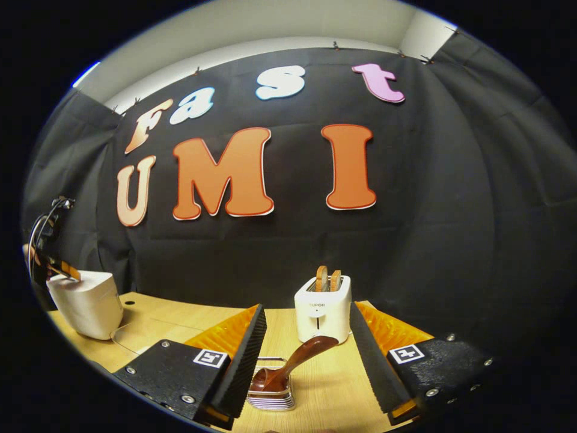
Input: please estimate depth for pixel <290, 258>
Output: 49.4 cm.
Input: What distance is pixel <228, 88> from the camera at?
Output: It's 47.8 cm away.
Input: what depth is pixel <186, 146> at
Output: Approximately 50.3 cm.
Input: I need to know if pixel <345, 254> is closer than 30 cm to the camera.
Output: No
Input: I'd like the distance from the camera to pixel <273, 186>.
Output: About 48.4 cm from the camera.
